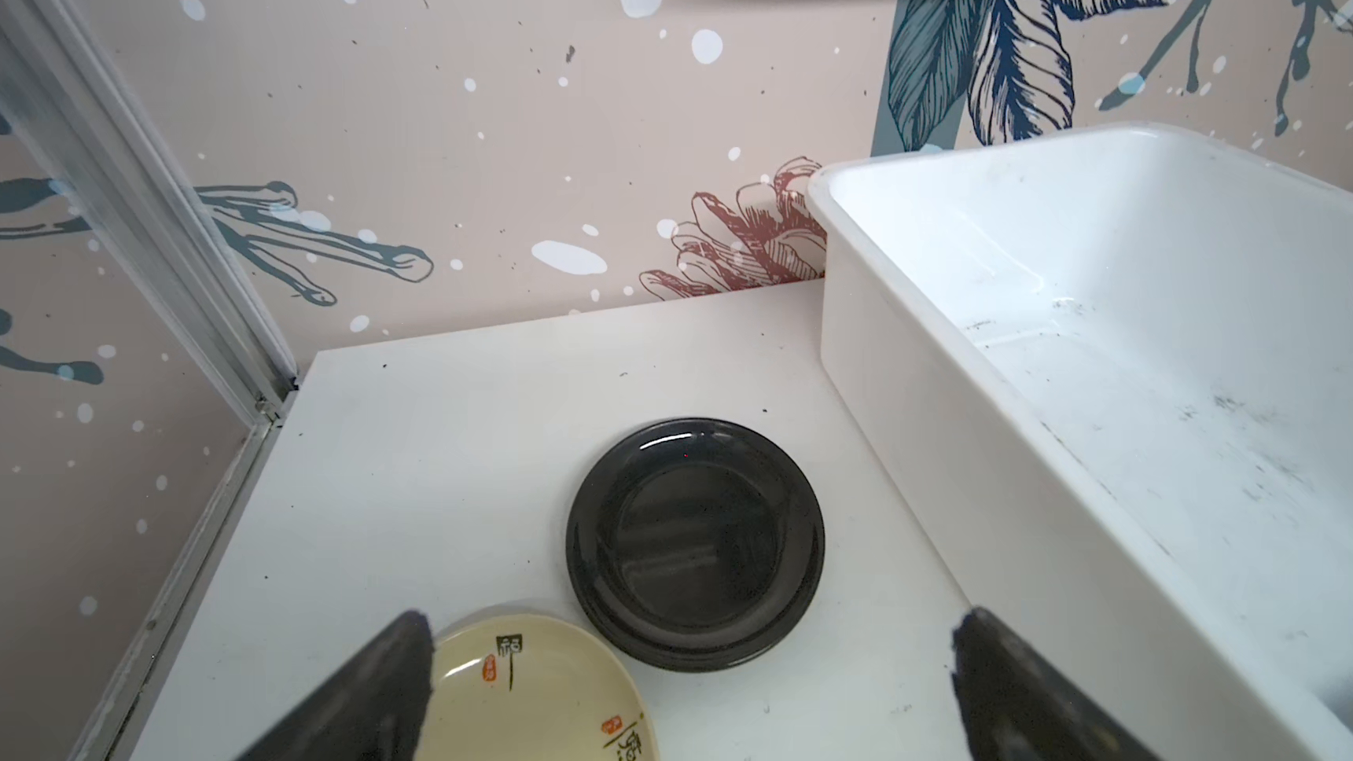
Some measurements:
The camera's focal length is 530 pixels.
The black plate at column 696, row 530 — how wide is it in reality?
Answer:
about 0.147 meters
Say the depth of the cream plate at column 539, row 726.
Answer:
about 0.256 meters
